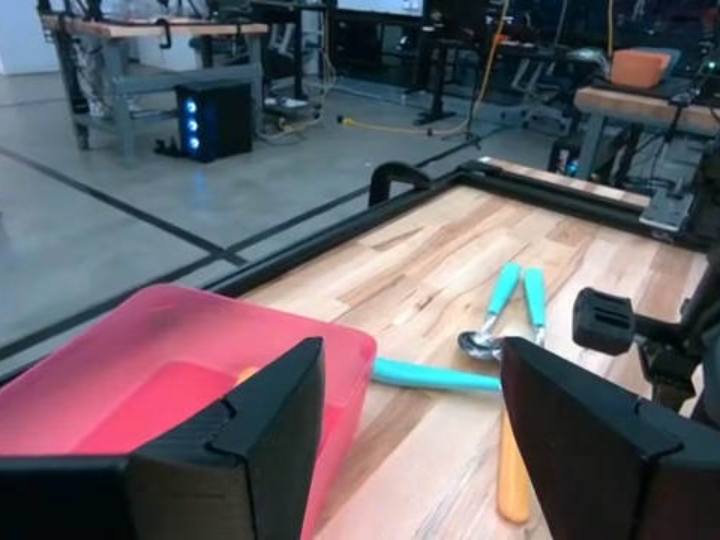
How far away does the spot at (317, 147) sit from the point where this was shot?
3.77 metres

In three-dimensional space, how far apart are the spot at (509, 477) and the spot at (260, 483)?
0.30 metres

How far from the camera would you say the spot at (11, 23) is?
4.54 metres

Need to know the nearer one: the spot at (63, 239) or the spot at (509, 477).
The spot at (509, 477)

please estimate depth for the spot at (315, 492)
0.27 metres

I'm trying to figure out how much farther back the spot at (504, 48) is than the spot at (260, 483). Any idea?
4.26 metres

